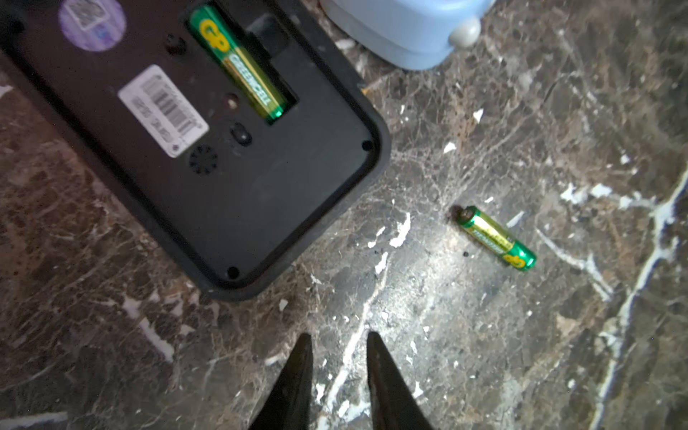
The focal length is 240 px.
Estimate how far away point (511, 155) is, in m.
0.157
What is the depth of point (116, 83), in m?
0.095
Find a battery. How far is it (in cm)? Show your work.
Pixel: (209, 27)
Edge pixels: (226, 71), (249, 53)
Size in pixels = sqrt((249 - 226)^2 + (71 - 53)^2) = 29 px
Physical size ≈ 1.2 cm
Depth = focal length * physical size / size in pixels = 240 * 1.2 / 29 = 9.9 cm
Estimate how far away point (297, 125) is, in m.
0.107
